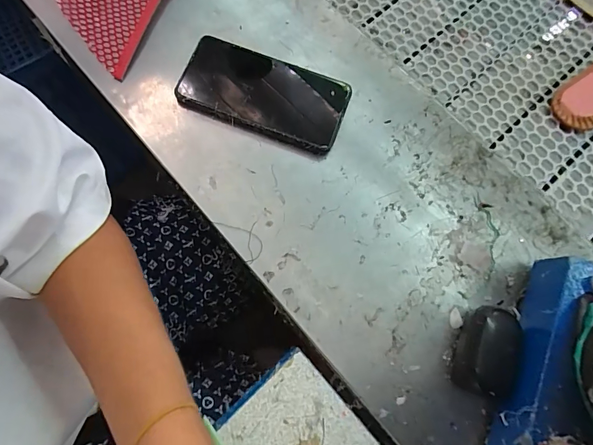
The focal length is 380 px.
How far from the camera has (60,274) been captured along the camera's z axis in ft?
0.809

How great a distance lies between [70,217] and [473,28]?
466 mm

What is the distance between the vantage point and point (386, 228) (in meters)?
0.365

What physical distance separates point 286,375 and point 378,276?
0.117 m

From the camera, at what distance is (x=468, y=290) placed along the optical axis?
36.1 centimetres

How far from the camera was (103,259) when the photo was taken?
255 millimetres

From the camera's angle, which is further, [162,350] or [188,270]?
[188,270]

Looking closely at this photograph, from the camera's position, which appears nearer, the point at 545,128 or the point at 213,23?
the point at 213,23

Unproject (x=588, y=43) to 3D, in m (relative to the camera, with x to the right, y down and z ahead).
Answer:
(0.330, -0.206, 0.452)

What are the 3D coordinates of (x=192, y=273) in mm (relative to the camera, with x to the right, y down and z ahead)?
(-132, 62, 470)

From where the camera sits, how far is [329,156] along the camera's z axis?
1.226ft

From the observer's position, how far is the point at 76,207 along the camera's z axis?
0.252 meters

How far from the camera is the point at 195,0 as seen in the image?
38.3cm

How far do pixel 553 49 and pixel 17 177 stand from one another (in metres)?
0.542

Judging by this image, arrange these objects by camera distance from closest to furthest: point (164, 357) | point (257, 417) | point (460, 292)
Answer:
point (164, 357), point (257, 417), point (460, 292)

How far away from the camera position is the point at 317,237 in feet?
1.168

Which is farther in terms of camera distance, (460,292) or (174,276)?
(174,276)

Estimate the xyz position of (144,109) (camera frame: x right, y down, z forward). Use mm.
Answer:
(-154, -114, 363)

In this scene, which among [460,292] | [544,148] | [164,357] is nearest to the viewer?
[164,357]

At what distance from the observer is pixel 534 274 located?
1.156 feet

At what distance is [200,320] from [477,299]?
0.320 meters

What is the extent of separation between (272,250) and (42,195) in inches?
7.38

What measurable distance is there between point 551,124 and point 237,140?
13.30 inches
